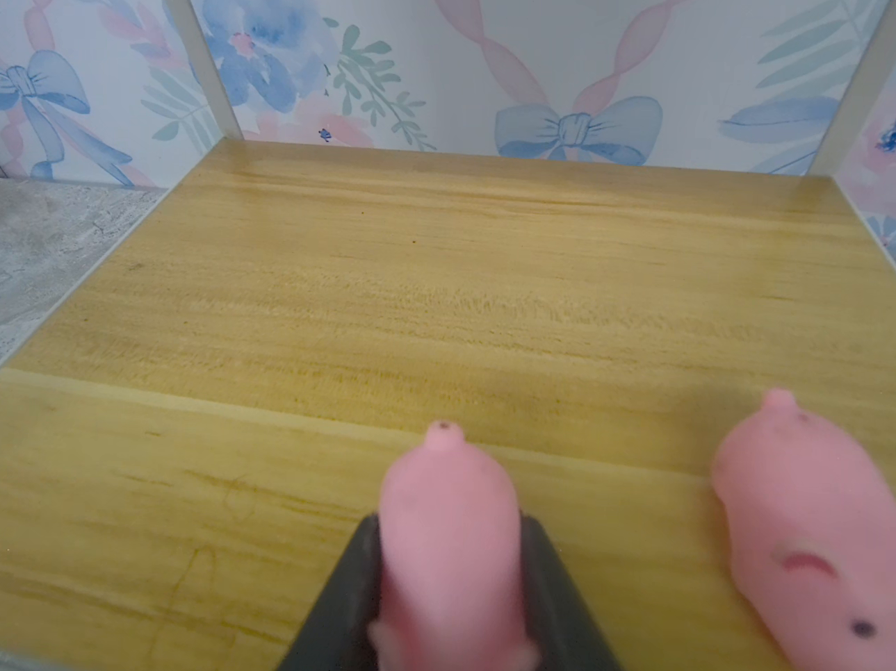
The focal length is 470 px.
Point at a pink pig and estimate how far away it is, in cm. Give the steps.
Pixel: (844, 585)
Opposite edges: (768, 627), (888, 488)
Span in the image = √((888 − 768)² + (627 − 488)²) = 184 px
Actual span ≈ 3.3 cm
Distance from the camera = focal length × actual span ÷ span in the image = 470 × 3.3 ÷ 184 = 8.4 cm
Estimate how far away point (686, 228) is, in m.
0.182
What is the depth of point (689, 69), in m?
0.372
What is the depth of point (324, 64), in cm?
42.5
